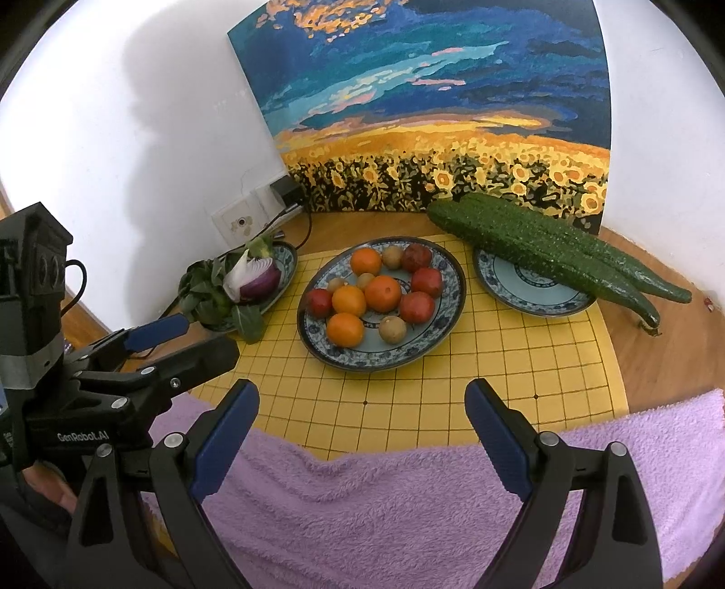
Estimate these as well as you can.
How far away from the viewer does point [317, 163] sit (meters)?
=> About 0.404 m from the camera.
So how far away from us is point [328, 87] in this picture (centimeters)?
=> Close to 28.8 cm.
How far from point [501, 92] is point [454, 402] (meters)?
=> Estimated: 0.310 m.
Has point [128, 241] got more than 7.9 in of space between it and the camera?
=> yes
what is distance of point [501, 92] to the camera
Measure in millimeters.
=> About 204 mm from the camera.
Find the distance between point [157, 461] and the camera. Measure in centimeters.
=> 5.2 cm or so.
